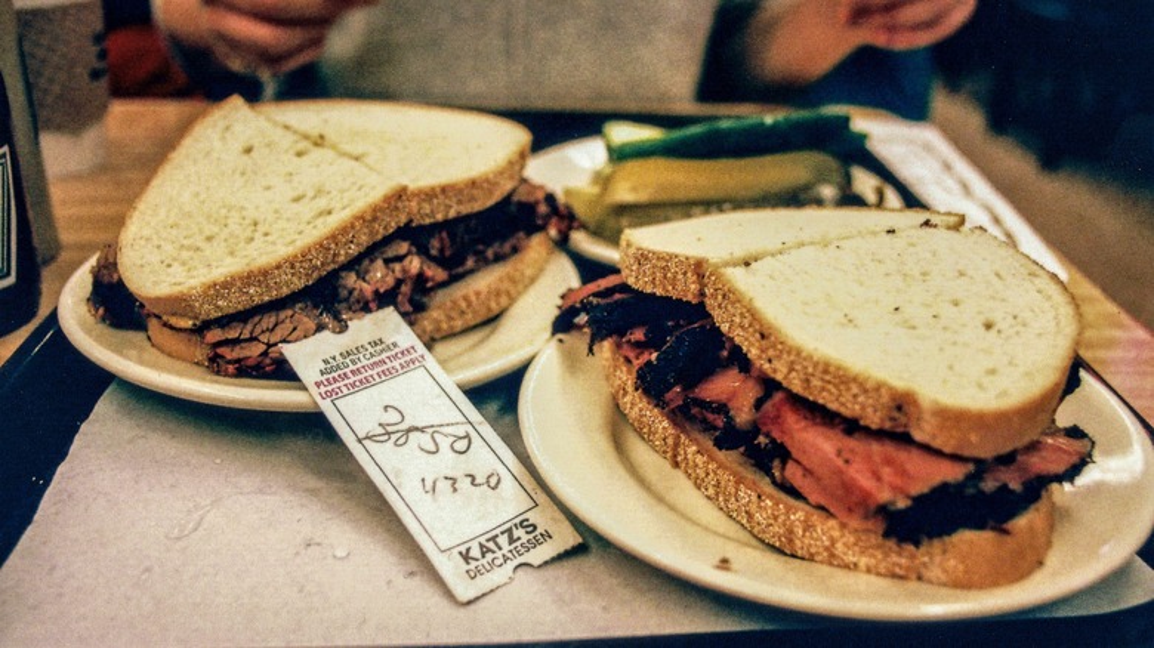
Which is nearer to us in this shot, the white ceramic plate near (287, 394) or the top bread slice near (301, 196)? The white ceramic plate.
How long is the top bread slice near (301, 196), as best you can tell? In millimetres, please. About 164 millimetres.
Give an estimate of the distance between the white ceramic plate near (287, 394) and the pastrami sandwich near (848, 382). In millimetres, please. About 177 millimetres.
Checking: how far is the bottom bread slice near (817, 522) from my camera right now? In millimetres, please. About 326 millimetres.
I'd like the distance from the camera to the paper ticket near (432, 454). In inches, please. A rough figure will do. About 14 inches.
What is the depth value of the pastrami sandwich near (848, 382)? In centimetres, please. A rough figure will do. About 32 centimetres.
